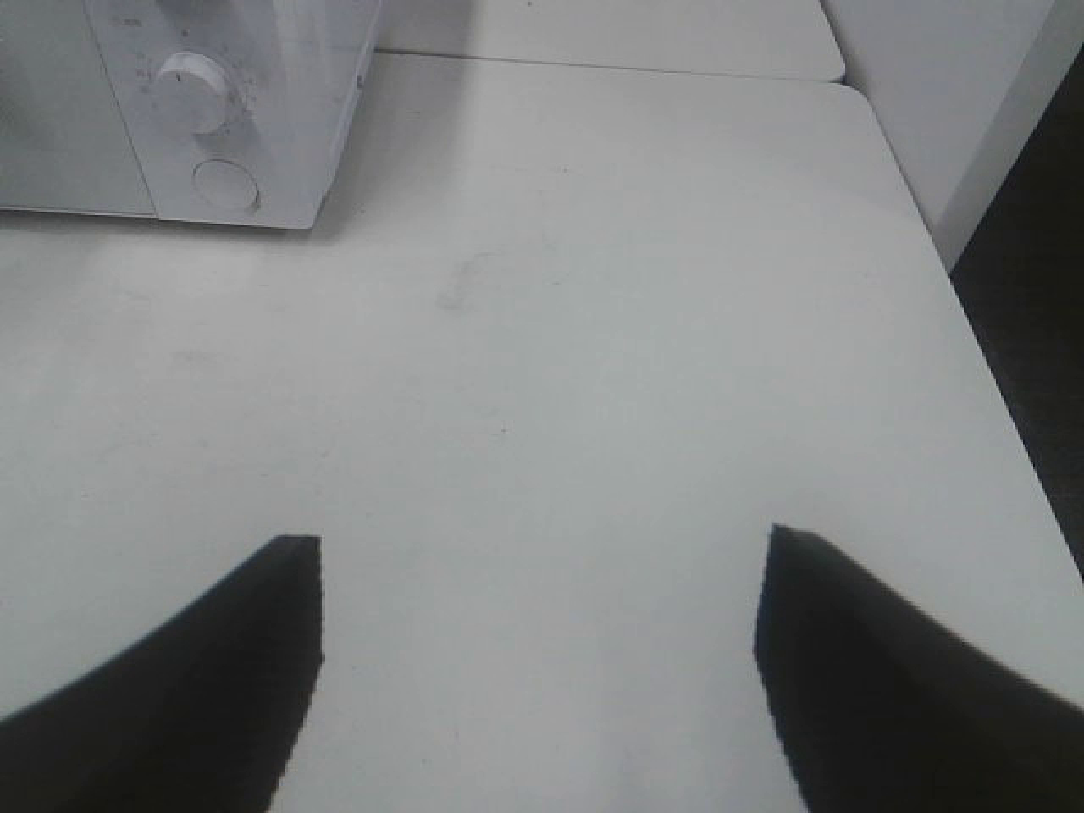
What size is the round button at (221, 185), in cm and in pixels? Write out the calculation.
True size ≈ 3.5 cm
Edges: (195, 185), (256, 185)
Size in the image = 256 - 195 = 61 px
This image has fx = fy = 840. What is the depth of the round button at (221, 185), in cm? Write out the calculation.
Depth = focal length × true size / size in the image = 840 × 3.5 / 61 = 48.2 cm
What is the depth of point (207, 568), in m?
0.38
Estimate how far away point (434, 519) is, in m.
0.41
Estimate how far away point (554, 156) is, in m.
0.61
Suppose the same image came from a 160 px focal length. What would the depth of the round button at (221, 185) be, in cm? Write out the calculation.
Depth = focal length × true size / size in the image = 160 × 3.5 / 61 = 9.2 cm
